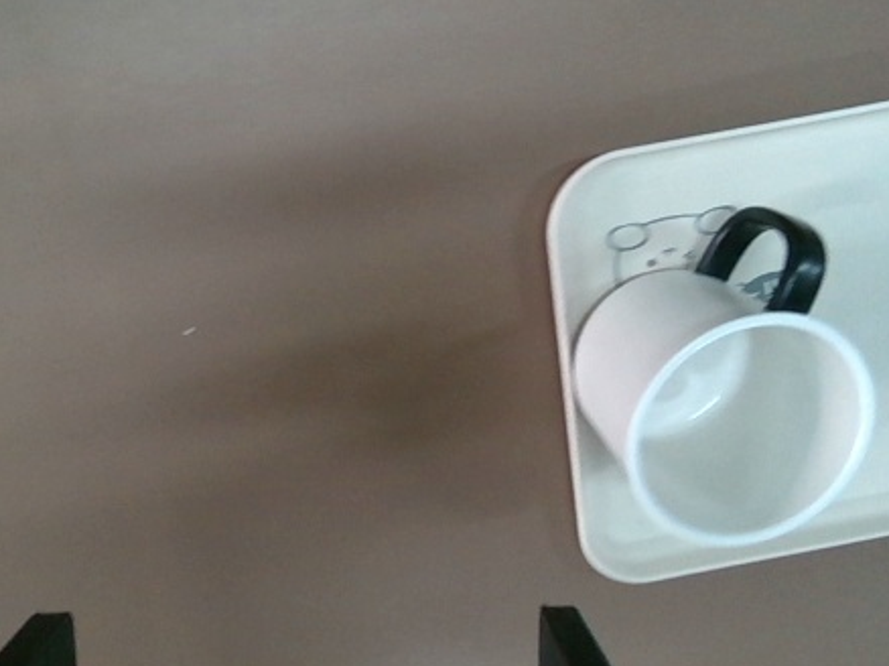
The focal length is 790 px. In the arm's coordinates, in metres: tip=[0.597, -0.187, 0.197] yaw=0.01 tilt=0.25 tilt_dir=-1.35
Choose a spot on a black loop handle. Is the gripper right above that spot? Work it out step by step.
Black loop handle: at (804, 264)
Spot straight below the gripper: (313, 320)
Gap right in the image ≈ 0.181 m
Gap up in the image ≈ 0.037 m
Image right, in the arm's axes = (cos(yaw), sin(yaw)) = (cos(0.01), sin(0.01)) = (1.000, 0.010)
Image up, in the arm's axes = (-sin(yaw), cos(yaw)) = (-0.010, 1.000)
Move = gap right × image right + gap up × image up = 0.181 × (1.000, 0.010) + 0.037 × (-0.010, 1.000) = (0.181, 0.039) m
New position = tip + move = (0.597, -0.187) + (0.181, 0.039) = (0.778, -0.148) m
Distance to move = √(0.181² + 0.039²) = 0.185 m
Lined up (within 0.02 m)? 0.185 ≥ 0.02, so no
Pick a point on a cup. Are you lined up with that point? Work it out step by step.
Cup: at (731, 407)
Spot straight below the gripper: (313, 320)
Gap right in the image ≈ 0.199 m
Gap up in the image ≈ -0.050 m
Image right, in the arm's axes = (cos(yaw), sin(yaw)) = (cos(0.01), sin(0.01)) = (1.000, 0.010)
Image up, in the arm's axes = (-sin(yaw), cos(yaw)) = (-0.010, 1.000)
Move = gap right × image right + gap up × image up = 0.199 × (1.000, 0.010) + (-0.050) × (-0.010, 1.000) = (0.200, -0.048) m
New position = tip + move = (0.597, -0.187) + (0.200, -0.048) = (0.797, -0.235) m
Distance to move = √(0.200² + (-0.048)²) = 0.206 m
Lined up (within 0.02 m)? 0.206 ≥ 0.02, so no
